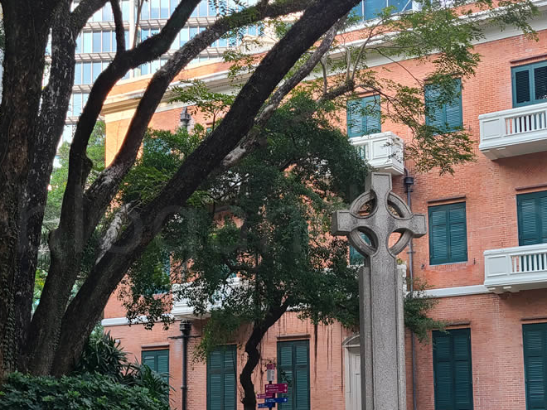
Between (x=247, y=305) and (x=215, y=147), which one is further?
(x=247, y=305)

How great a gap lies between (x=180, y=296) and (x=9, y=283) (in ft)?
29.8

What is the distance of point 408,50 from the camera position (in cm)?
2134

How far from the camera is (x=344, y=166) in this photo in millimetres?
21891

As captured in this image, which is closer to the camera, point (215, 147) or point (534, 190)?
point (215, 147)

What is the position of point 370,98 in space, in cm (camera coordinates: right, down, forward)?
(291, -322, 2814)

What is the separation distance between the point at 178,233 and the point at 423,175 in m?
8.18

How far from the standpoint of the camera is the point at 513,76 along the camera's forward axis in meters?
25.4

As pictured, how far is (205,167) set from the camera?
49.5ft

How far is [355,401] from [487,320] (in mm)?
4436

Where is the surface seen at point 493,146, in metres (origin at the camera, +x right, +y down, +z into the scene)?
(5.77, -1.56, 24.17)

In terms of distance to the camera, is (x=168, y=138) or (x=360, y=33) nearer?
(x=168, y=138)

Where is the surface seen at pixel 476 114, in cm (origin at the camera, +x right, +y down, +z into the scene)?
(571, -255, 2594)

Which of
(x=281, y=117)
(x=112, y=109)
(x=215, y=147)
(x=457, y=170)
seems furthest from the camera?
(x=112, y=109)

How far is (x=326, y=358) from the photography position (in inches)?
1072

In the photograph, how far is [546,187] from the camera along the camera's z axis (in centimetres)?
2421

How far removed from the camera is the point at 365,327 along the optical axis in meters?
10.6

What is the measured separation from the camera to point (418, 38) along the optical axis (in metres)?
19.0

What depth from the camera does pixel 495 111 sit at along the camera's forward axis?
25.2 m

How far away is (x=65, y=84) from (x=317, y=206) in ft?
24.4

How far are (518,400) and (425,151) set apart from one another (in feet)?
23.9

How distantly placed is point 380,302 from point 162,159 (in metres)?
12.3

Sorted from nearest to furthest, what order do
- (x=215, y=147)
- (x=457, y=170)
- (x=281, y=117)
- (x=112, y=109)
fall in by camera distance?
(x=215, y=147) → (x=281, y=117) → (x=457, y=170) → (x=112, y=109)
